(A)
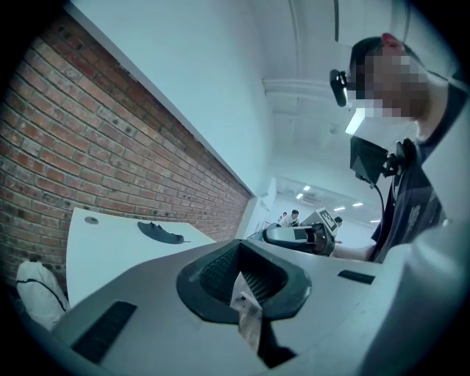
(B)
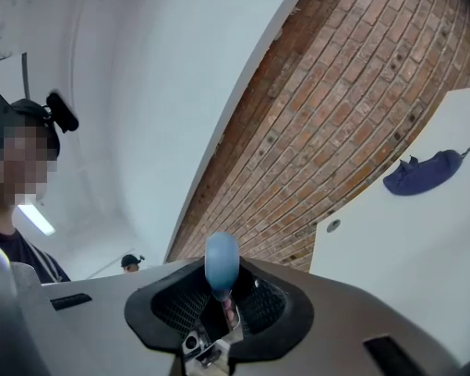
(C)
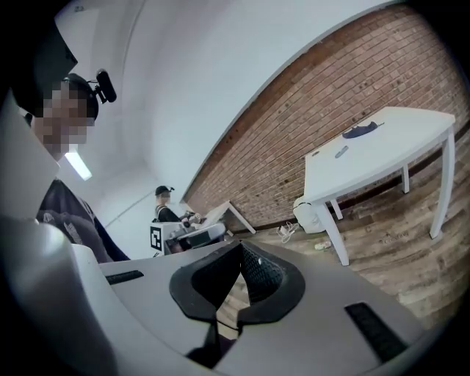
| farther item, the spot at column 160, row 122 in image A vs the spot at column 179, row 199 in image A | the spot at column 179, row 199 in image A |
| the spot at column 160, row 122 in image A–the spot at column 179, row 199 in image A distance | 59 centimetres |
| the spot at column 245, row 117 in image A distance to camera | 113 centimetres |
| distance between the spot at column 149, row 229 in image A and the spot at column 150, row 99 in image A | 71 centimetres |
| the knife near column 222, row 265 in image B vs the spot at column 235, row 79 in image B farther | the spot at column 235, row 79 in image B |
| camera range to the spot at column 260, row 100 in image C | 83 centimetres |
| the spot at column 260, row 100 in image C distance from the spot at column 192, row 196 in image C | 217 centimetres |
